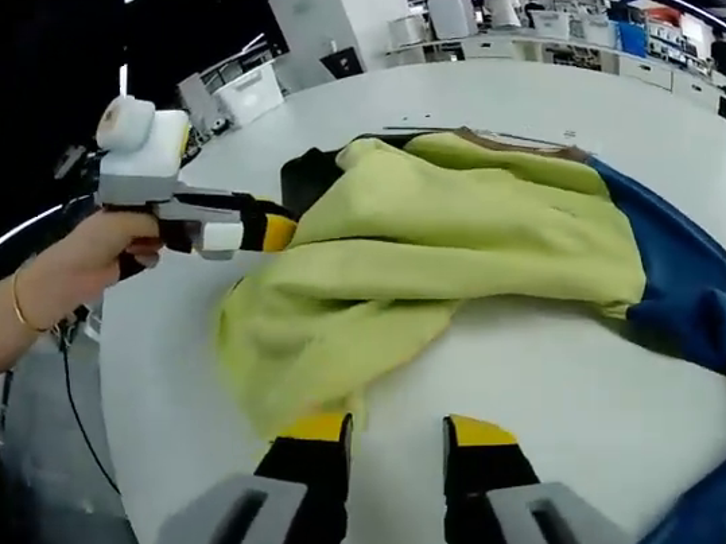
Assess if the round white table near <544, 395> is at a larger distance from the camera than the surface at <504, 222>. No
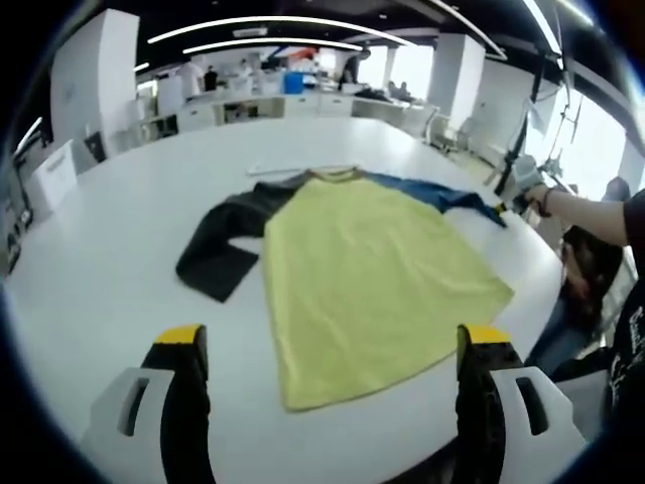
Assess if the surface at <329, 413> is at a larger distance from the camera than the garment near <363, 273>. No
